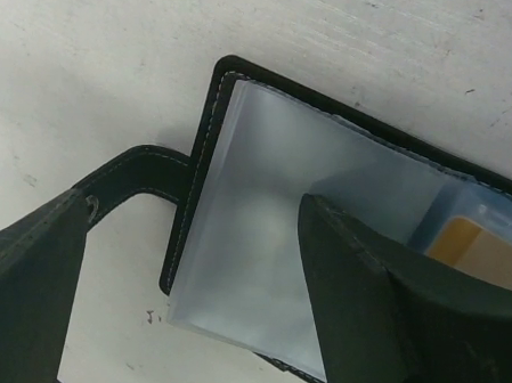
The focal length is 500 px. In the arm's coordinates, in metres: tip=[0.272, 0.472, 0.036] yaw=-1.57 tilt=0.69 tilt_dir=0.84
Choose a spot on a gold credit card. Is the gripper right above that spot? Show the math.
Gold credit card: at (469, 247)
Going straight down, the gripper lands at: (211, 183)
Offset right in the image: about 0.074 m
Offset up in the image: about 0.004 m
Image right, in the arm's axes = (cos(yaw), sin(yaw)) = (cos(-1.57), sin(-1.57)) = (0.001, -1.000)
Image up, in the arm's axes = (-sin(yaw), cos(yaw)) = (1.000, 0.001)
Move = offset right * image right + offset up * image up = 0.074 * (0.001, -1.000) + 0.004 * (1.000, 0.001) = (0.004, -0.074) m
New position = tip + move = (0.272, 0.472) + (0.004, -0.074) = (0.276, 0.398) m
Length of the move = sqrt(0.004^2 + (-0.074)^2) = 0.074 m
Lined up (within 0.02 m)? 0.074 >= 0.02, so no
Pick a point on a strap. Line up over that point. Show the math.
Strap: at (149, 169)
Going straight down, the gripper lands at: (211, 183)
Offset right in the image: about -0.028 m
Offset up in the image: about -0.005 m, after correcting for the viewing angle (in raw pixels, the point is above the landing spot)
Image right, in the arm's axes = (cos(yaw), sin(yaw)) = (cos(-1.57), sin(-1.57)) = (0.001, -1.000)
Image up, in the arm's axes = (-sin(yaw), cos(yaw)) = (1.000, 0.001)
Move = offset right * image right + offset up * image up = -0.028 * (0.001, -1.000) + (-0.005) * (1.000, 0.001) = (-0.005, 0.028) m
New position = tip + move = (0.272, 0.472) + (-0.005, 0.028) = (0.267, 0.500) m
Length of the move = sqrt((-0.005)^2 + 0.028^2) = 0.028 m
Lined up before the move (within 0.02 m)? 0.028 >= 0.02, so no
